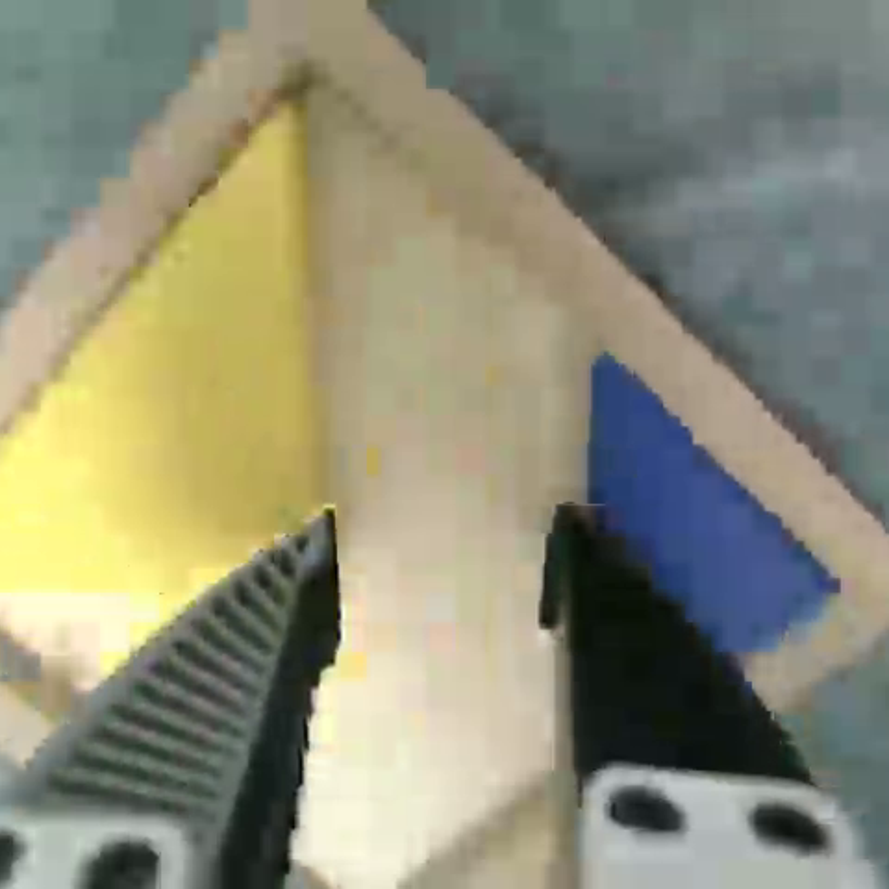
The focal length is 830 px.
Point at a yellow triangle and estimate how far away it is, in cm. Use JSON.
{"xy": [167, 389], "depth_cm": 12.3}
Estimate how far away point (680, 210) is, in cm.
11.2
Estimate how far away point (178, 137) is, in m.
0.11
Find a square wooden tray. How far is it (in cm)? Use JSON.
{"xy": [445, 186], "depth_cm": 11.3}
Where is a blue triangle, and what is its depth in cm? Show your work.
Position in the image: (686, 519)
Opposite edges: (591, 426), (792, 626)
Size in pixels = √((792 - 591)² + (626 - 426)²) = 284 px
Physical size ≈ 4.3 cm
Depth = focal length × physical size / size in pixels = 830 × 4.3 / 284 = 12.6 cm
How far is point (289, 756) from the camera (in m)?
0.10
